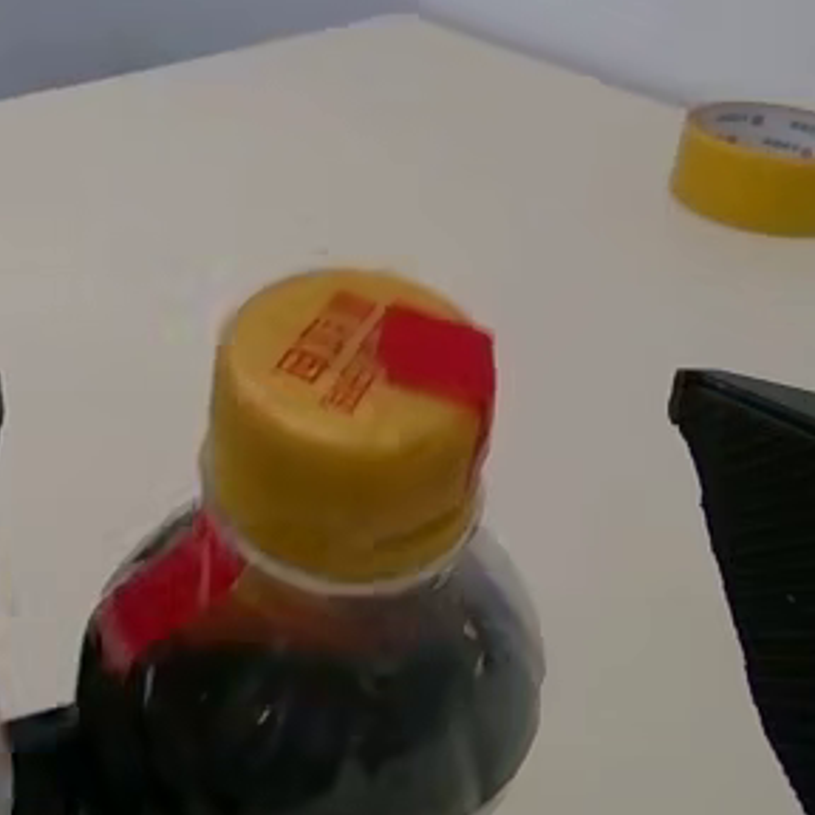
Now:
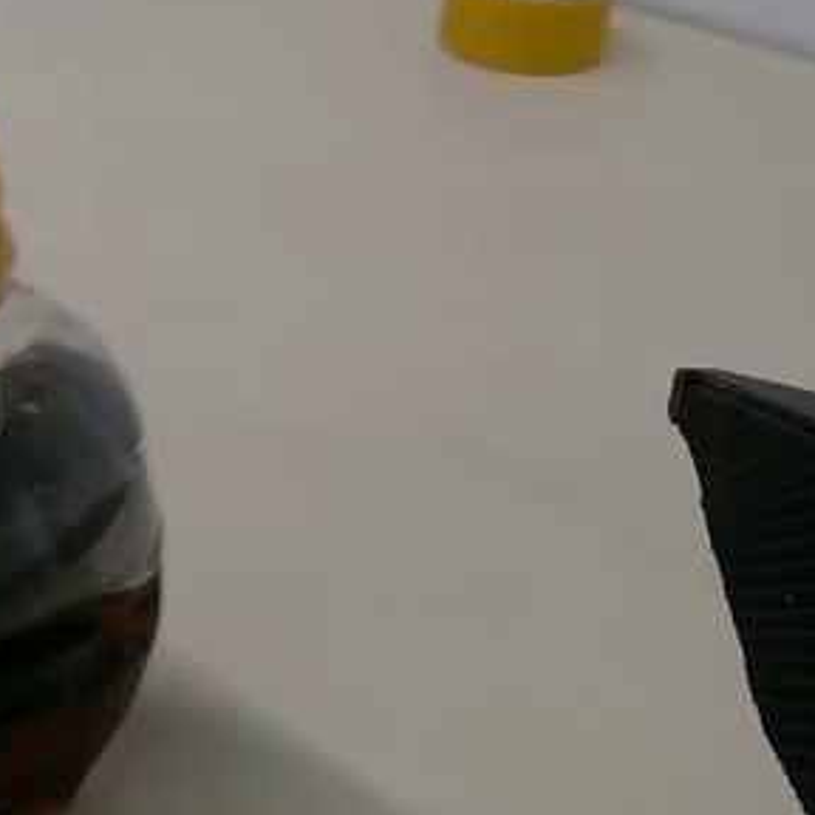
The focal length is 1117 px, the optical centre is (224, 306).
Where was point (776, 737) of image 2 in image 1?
on the gripper
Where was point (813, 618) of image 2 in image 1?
on the gripper
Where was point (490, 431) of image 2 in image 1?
hidden
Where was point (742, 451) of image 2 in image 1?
on the gripper
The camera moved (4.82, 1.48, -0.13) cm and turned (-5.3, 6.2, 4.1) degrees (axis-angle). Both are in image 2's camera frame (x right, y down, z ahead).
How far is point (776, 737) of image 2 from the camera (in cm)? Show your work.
Match in image 1: it moves with the camera, so can't triangulate
Depth ≈ 8.6 cm
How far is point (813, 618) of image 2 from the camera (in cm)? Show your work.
Match in image 1: it moves with the camera, so can't triangulate
Depth ≈ 8.1 cm
